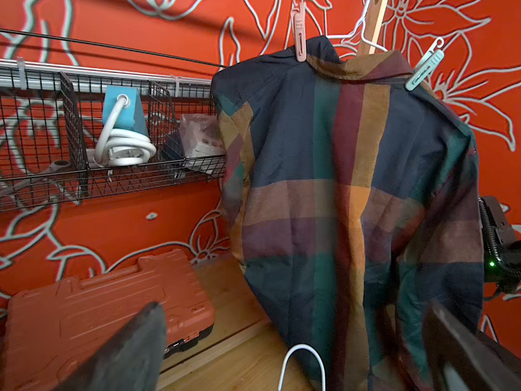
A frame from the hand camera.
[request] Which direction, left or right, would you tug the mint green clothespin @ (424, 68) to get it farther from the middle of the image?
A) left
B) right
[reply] B)
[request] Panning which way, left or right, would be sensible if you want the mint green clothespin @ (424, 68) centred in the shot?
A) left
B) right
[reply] B)
